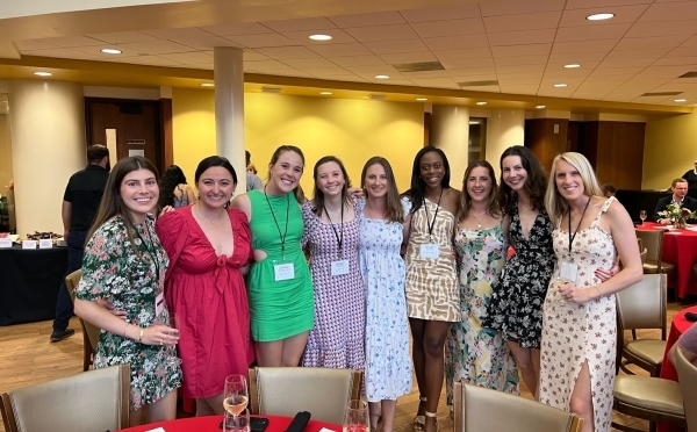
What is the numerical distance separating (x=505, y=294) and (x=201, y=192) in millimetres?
1624

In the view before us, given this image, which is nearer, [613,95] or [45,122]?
[45,122]

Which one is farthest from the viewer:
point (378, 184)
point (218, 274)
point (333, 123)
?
point (333, 123)

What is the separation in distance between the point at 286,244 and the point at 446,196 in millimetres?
1014

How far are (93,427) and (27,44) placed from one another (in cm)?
464

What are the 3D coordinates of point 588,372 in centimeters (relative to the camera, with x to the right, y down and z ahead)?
(111, 72, 235)

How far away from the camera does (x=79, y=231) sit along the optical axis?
485 centimetres

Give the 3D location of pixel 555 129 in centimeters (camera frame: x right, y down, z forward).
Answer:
(473, -198, 1159)

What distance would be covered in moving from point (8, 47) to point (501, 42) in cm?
475

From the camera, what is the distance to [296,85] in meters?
7.39

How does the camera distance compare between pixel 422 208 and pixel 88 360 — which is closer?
pixel 422 208

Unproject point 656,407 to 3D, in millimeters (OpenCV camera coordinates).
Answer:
(1440, 892, 2369)

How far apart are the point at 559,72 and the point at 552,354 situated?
213 inches

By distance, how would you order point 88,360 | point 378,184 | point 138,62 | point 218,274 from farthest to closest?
1. point 138,62
2. point 88,360
3. point 378,184
4. point 218,274

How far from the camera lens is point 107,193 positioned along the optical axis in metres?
2.04

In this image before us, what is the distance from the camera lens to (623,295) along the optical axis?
3.29 m

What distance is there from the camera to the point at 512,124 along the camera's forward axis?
10.9 meters

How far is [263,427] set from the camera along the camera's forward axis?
61.2 inches

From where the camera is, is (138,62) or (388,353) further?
(138,62)

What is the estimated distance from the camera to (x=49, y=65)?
19.0 feet

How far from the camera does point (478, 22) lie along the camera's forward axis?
13.8 ft

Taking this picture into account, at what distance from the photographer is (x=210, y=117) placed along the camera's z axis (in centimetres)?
782

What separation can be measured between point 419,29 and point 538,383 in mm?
3140
